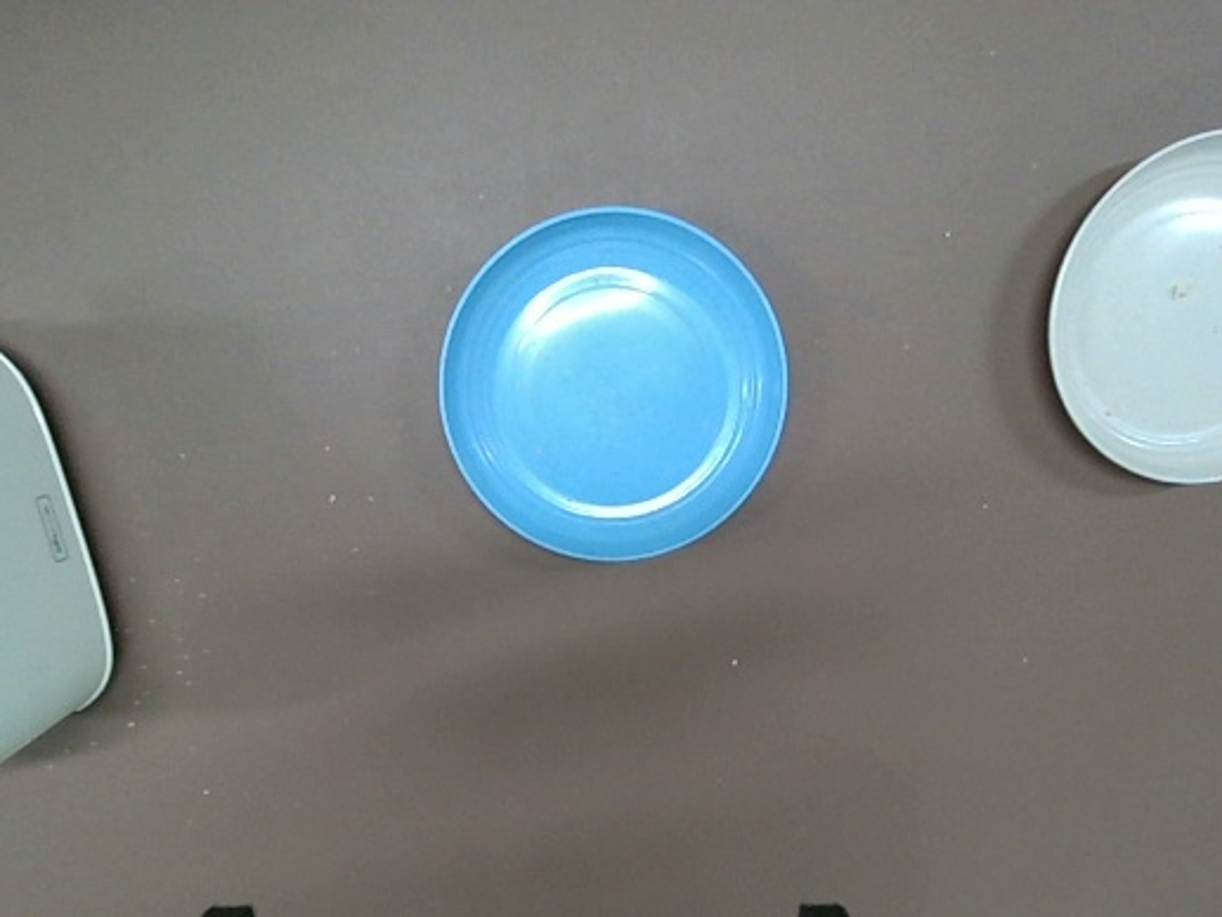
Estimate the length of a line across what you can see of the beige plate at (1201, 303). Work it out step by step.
Real size: about 19.7 cm
Edges: (1192, 138), (1192, 483)
Size in pixels = 483 - 138 = 345 px
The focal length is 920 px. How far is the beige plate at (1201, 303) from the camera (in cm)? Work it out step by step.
Distance from the camera = focal length * real size / size in pixels = 920 * 19.7 / 345 = 52.5 cm
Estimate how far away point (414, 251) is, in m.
0.522
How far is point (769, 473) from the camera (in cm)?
56.2
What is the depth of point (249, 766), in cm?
59.4
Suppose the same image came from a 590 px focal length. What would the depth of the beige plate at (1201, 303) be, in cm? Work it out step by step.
Distance from the camera = focal length * real size / size in pixels = 590 * 19.7 / 345 = 33.7 cm
